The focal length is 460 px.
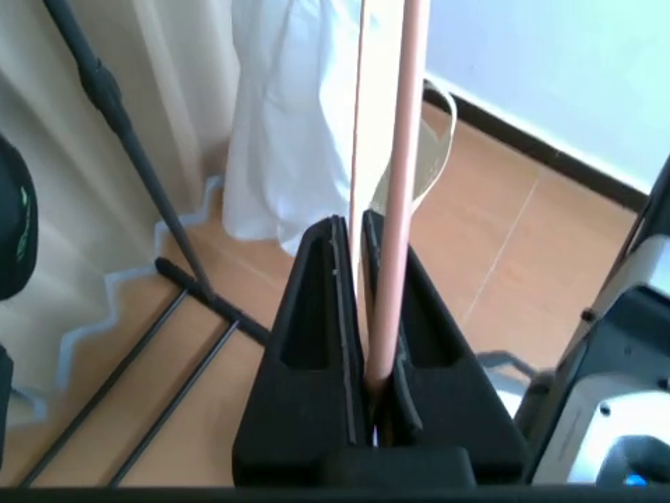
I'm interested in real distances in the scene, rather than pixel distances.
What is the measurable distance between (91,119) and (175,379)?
0.65m

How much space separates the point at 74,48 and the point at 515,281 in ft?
3.85

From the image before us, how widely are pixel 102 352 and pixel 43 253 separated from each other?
15.02 inches

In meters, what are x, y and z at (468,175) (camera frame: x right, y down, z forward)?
(0.411, -0.236, 1.418)

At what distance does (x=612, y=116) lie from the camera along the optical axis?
1.22 m

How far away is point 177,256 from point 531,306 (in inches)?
38.61

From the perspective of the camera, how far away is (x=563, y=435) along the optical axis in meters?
0.33

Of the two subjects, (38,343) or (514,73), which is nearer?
(38,343)

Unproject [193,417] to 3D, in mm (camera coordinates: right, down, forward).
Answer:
(-341, 398, 1073)

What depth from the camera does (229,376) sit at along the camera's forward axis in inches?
44.07

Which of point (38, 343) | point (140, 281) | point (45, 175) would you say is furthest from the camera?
point (140, 281)

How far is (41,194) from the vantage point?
755 millimetres

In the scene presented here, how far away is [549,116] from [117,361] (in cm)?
135.3

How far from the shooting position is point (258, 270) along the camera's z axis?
1247mm

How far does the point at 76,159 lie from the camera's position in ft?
2.54

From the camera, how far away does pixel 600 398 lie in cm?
33.8

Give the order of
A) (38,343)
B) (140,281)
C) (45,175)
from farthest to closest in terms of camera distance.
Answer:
(140,281), (38,343), (45,175)

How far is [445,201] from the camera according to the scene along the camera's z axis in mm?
1373

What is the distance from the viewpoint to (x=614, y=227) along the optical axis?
137.1cm

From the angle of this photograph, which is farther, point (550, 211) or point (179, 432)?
point (550, 211)

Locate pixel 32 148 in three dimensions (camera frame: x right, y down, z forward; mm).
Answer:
(-472, -161, 685)

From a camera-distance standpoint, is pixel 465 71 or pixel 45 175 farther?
pixel 465 71

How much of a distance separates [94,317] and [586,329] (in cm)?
109.5
